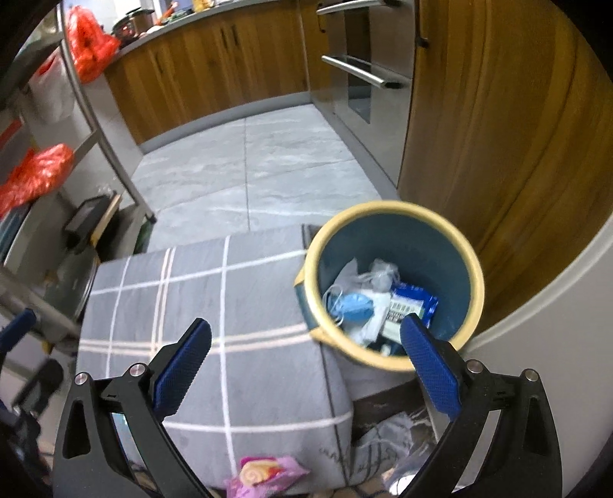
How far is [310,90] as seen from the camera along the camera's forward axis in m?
1.230

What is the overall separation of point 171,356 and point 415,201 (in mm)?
566

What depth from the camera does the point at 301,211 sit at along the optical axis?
0.744m

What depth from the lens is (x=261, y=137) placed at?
1091mm

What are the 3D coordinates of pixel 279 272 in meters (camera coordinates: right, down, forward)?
(-0.042, 0.030, 0.348)

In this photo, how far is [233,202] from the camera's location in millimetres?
809

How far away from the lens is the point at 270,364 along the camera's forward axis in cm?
27.2

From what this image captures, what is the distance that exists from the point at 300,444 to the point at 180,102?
162.8 cm

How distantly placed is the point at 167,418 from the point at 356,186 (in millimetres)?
821

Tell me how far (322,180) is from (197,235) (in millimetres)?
483

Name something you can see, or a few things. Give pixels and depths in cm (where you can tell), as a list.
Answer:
- pink snack packet (264, 473)
- face mask (354, 308): 38.0 cm
- grey checked rug (215, 307): 32.8 cm
- blue packet (414, 303): 39.4 cm

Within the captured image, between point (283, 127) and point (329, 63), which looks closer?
point (329, 63)

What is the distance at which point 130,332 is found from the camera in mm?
309

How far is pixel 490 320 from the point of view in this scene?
312 mm

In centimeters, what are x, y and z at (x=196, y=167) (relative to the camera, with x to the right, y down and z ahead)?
(-53.6, -41.3, 100.3)

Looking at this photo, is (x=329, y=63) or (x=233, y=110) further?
(x=233, y=110)

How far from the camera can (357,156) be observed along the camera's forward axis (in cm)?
86.2

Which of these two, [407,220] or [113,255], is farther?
[113,255]
